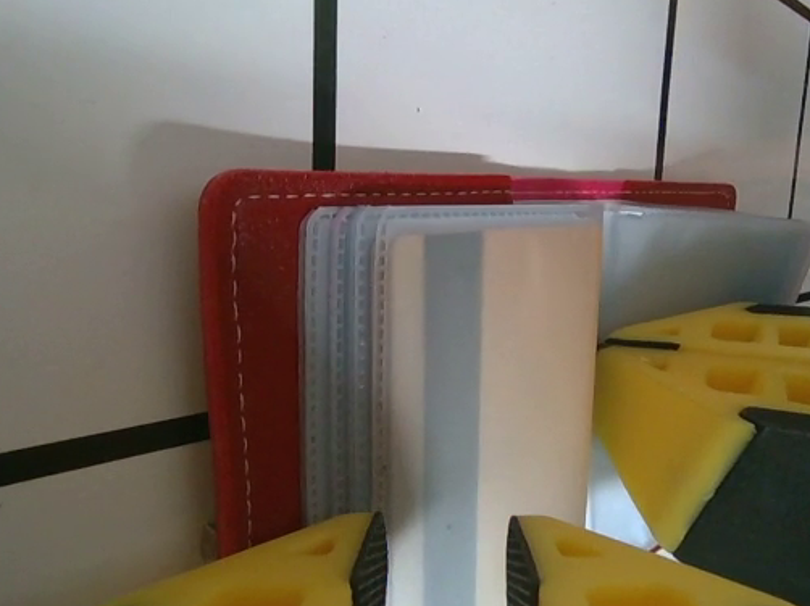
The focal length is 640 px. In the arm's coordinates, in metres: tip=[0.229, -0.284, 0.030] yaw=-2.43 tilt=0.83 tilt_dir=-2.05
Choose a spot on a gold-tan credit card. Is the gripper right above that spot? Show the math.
Gold-tan credit card: at (489, 405)
Spot straight below the gripper: (407, 523)
Gap right in the image: about 0.018 m
Gap up in the image: about 0.015 m
Image right, in the arm's axes = (cos(yaw), sin(yaw)) = (cos(-2.43), sin(-2.43)) = (-0.757, -0.653)
Image up, in the arm's axes = (-sin(yaw), cos(yaw)) = (0.653, -0.757)
Move = gap right * image right + gap up * image up = 0.018 * (-0.757, -0.653) + 0.015 * (0.653, -0.757) = (-0.004, -0.023) m
Goal = tip + move = (0.229, -0.284) + (-0.004, -0.023) = (0.225, -0.307) m
Distance to move = sqrt((-0.004)^2 + (-0.023)^2) = 0.023 m
Lined up (within 0.02 m)? 0.023 >= 0.02, so no
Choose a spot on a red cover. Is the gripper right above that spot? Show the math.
Red cover: at (255, 356)
Spot straight below the gripper: (407, 523)
Gap right in the image: about -0.021 m
Gap up in the image: about 0.029 m
Image right, in the arm's axes = (cos(yaw), sin(yaw)) = (cos(-2.43), sin(-2.43)) = (-0.757, -0.653)
Image up, in the arm's axes = (-sin(yaw), cos(yaw)) = (0.653, -0.757)
Move = gap right * image right + gap up * image up = -0.021 * (-0.757, -0.653) + 0.029 * (0.653, -0.757) = (0.035, -0.008) m
Goal = tip + move = (0.229, -0.284) + (0.035, -0.008) = (0.264, -0.292) m
Distance to move = sqrt(0.035^2 + (-0.008)^2) = 0.036 m
Lined up (within 0.02 m)? 0.036 >= 0.02, so no
